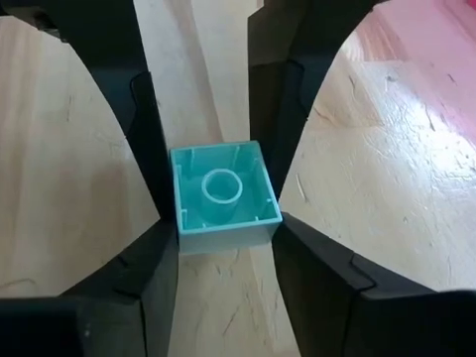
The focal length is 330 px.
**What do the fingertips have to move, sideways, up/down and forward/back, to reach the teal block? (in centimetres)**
0 cm left; 1 cm up; 0 cm back

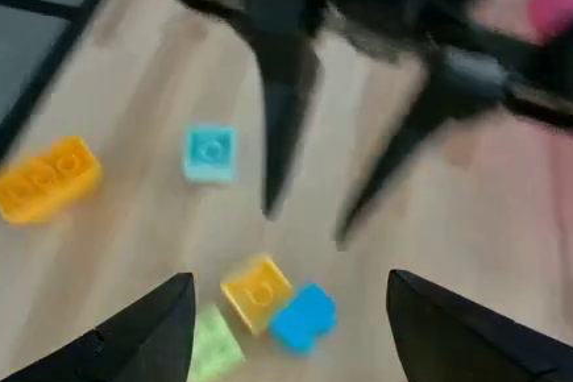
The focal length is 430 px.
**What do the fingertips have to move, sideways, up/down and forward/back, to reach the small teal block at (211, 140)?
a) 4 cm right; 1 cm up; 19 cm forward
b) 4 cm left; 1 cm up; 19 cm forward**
b

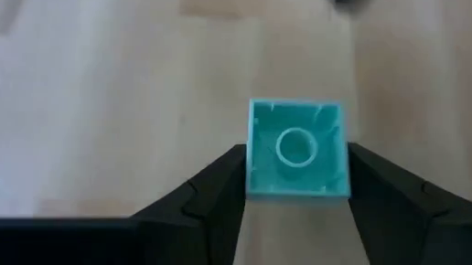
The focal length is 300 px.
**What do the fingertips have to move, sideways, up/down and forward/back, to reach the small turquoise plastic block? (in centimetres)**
0 cm left; 1 cm up; 1 cm back

